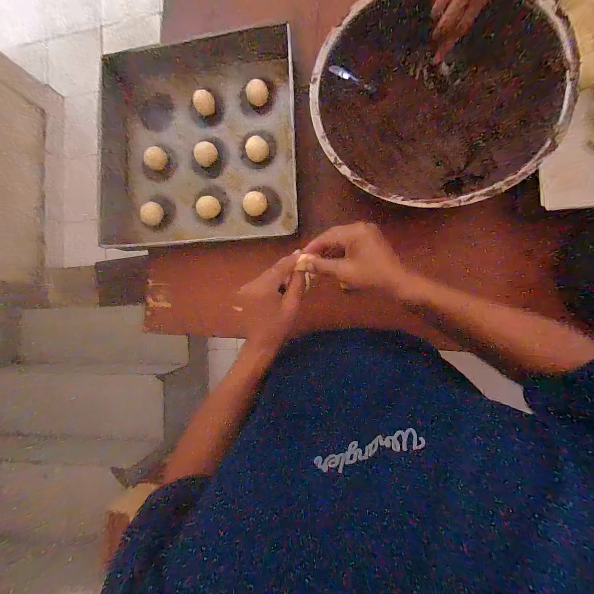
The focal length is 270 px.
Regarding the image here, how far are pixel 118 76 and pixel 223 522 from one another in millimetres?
788

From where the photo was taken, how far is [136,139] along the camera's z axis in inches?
22.94

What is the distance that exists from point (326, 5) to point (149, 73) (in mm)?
420

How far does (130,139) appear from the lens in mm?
579

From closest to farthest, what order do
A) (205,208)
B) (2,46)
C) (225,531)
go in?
(225,531)
(205,208)
(2,46)

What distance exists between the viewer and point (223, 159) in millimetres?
570

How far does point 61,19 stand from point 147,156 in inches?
78.88

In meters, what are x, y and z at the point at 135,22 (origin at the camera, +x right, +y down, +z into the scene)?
(-0.958, -1.629, 1.577)

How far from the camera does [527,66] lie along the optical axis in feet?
1.267

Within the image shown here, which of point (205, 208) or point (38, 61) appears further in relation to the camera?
point (38, 61)

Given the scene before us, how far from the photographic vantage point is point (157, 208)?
57.2 centimetres

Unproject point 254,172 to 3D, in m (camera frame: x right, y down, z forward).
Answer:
(-0.090, -0.265, 0.566)

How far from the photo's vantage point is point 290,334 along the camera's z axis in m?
0.383

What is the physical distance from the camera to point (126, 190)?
0.576 metres

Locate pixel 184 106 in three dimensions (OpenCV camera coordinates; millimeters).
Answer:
(-248, -419, 586)

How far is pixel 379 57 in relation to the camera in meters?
0.431

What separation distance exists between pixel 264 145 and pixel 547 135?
1.490 ft

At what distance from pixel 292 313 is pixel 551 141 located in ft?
1.399

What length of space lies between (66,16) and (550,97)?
2.518 metres

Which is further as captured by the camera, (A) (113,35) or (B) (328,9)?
(A) (113,35)

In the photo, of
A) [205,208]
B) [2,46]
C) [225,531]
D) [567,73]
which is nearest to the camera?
[225,531]

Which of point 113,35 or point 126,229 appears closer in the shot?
point 126,229

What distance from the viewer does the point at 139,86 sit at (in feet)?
1.848
